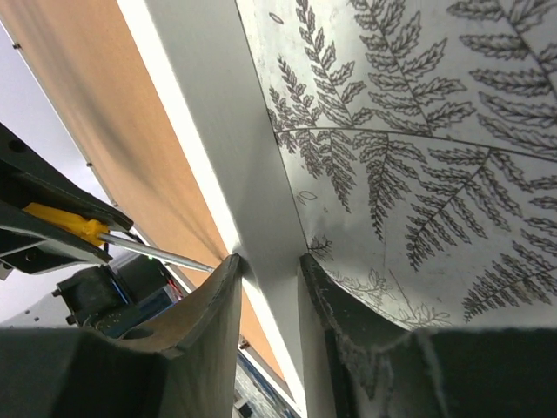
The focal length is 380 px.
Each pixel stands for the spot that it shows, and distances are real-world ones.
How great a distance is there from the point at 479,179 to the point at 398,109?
0.85 inches

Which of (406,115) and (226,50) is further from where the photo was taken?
(226,50)

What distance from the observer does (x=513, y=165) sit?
66 mm

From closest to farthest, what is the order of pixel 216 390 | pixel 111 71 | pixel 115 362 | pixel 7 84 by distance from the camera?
pixel 115 362, pixel 216 390, pixel 111 71, pixel 7 84

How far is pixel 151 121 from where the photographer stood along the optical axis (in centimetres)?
20.9

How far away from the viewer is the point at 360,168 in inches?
3.92

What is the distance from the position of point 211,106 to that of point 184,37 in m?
0.020

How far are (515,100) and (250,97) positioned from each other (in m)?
0.074

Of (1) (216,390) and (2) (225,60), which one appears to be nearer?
(1) (216,390)

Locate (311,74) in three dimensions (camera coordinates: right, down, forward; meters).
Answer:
(0.008, -0.034, 0.095)

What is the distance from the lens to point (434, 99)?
72 millimetres

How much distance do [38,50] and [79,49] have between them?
135 mm

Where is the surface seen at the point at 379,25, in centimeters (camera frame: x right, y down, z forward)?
(1.9, -3.5, 7.3)

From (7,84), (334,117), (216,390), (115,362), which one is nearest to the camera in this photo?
(115,362)

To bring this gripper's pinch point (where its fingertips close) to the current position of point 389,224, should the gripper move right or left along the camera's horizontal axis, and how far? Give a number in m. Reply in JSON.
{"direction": "right", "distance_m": 0.034}

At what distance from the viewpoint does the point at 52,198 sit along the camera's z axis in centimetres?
22.5

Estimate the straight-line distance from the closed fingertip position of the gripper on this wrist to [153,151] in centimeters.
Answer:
13.4

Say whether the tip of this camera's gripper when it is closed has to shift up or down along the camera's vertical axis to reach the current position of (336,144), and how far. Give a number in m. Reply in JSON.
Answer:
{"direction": "up", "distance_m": 0.037}

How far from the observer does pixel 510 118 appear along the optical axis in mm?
63

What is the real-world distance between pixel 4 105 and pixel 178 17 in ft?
2.188

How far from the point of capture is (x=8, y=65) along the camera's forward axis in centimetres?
57.8

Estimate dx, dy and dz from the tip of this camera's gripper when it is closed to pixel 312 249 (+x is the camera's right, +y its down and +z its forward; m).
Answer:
(0.017, -0.004, 0.001)

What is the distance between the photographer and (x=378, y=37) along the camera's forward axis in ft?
0.244

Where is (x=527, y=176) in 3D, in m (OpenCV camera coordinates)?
(0.043, -0.006, 0.065)

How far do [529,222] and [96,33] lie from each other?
0.708ft

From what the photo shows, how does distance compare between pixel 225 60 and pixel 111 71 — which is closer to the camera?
pixel 225 60

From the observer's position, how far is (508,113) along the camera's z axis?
0.062m
